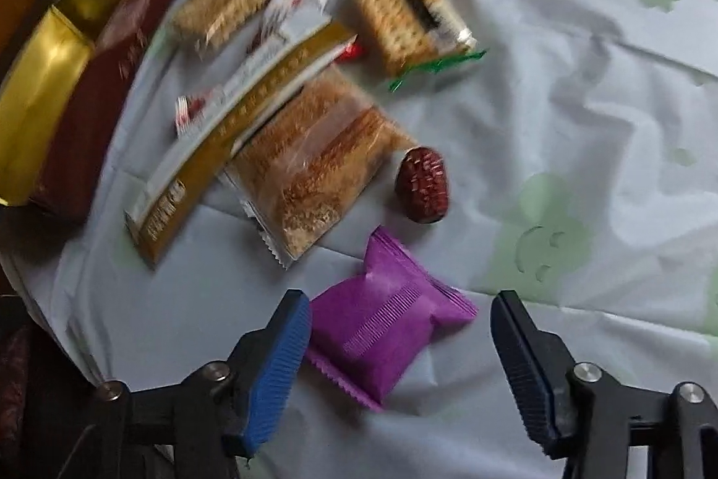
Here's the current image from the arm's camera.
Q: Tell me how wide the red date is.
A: roughly 24 mm
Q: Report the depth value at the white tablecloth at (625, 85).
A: roughly 186 mm
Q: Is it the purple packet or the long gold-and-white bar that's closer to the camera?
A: the purple packet
